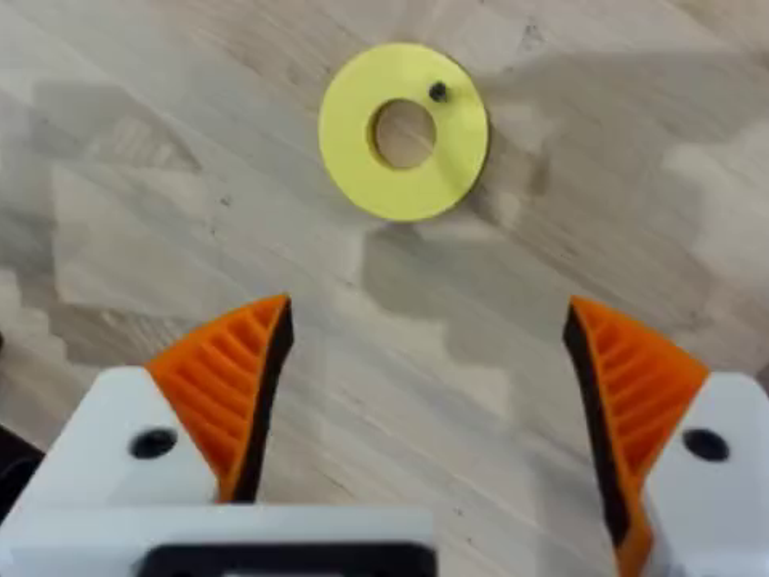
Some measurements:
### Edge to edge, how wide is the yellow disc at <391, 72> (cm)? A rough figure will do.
9 centimetres

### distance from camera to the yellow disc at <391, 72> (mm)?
296 millimetres

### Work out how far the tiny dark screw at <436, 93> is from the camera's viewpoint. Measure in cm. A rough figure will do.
29 centimetres

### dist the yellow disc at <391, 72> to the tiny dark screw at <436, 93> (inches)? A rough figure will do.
1 inch

